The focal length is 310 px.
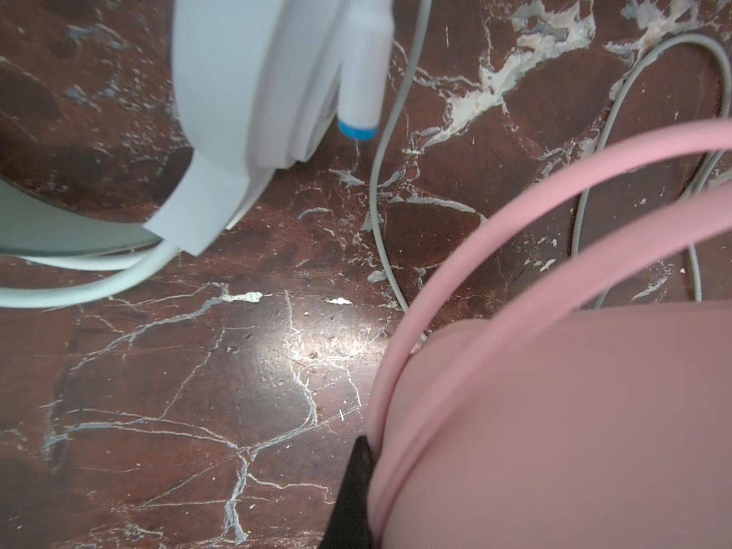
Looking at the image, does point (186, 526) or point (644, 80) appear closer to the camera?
point (644, 80)

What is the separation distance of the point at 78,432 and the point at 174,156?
0.528ft

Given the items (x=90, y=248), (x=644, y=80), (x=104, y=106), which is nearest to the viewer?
(x=90, y=248)

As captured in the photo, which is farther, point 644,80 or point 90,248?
point 644,80

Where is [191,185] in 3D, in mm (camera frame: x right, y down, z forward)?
(-58, -28, 105)

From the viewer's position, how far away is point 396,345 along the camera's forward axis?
7.8 centimetres

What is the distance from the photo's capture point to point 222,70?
6.9 cm

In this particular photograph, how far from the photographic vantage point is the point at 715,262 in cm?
23.1

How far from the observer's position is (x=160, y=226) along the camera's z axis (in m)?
0.110

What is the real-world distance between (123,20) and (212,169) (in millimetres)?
91

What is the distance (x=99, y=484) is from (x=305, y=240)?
0.193 m

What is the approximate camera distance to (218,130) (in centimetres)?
8.1

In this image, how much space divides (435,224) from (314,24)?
13.0 cm

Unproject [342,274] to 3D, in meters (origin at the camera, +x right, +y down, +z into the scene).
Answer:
(-0.013, 0.000, 0.183)

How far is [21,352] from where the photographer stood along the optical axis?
0.548 ft

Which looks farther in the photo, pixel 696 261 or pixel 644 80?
pixel 696 261

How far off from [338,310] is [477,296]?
0.093m

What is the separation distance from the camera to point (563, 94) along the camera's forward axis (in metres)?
0.172

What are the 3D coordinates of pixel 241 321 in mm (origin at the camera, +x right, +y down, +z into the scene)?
(-72, 25, 181)

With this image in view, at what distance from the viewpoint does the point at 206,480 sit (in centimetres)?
21.1

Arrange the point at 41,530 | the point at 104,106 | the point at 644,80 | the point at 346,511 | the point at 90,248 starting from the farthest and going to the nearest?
the point at 41,530
the point at 644,80
the point at 104,106
the point at 90,248
the point at 346,511

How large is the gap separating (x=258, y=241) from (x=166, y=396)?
105mm

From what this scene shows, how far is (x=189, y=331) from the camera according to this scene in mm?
178
